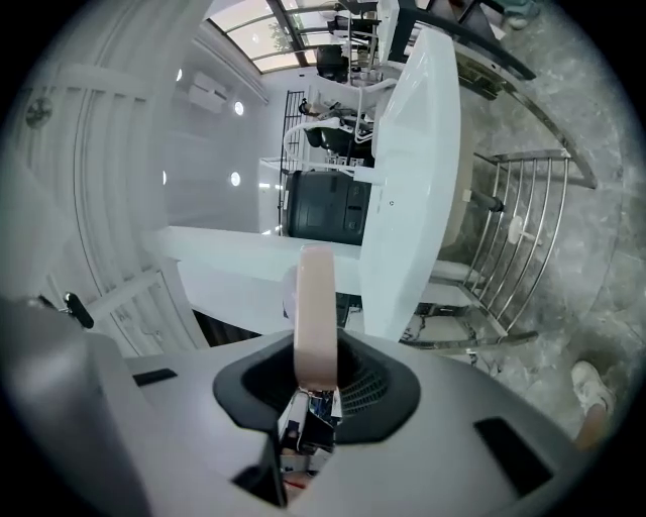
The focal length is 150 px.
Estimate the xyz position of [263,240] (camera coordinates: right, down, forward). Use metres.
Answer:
(-0.362, -0.102, 0.893)

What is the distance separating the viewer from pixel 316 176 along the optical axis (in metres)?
1.006

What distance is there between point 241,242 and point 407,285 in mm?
881

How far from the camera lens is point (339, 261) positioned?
771mm

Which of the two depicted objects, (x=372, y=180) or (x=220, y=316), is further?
(x=220, y=316)

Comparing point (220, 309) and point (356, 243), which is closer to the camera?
point (356, 243)

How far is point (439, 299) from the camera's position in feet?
2.412

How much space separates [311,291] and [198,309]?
2.282 m

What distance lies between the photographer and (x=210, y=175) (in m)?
4.001

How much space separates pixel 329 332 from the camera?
8.3cm

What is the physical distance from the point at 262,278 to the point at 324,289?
87.4cm

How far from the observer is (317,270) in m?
0.100

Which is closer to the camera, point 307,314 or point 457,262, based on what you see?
point 307,314

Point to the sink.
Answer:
(420,172)

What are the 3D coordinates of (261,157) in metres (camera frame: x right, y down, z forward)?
(-2.476, -4.075, 5.267)

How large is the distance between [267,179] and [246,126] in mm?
2349

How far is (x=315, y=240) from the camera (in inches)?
39.98

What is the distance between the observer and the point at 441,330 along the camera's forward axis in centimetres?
67.1

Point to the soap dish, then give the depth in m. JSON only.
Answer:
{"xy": [315, 303], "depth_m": 0.091}
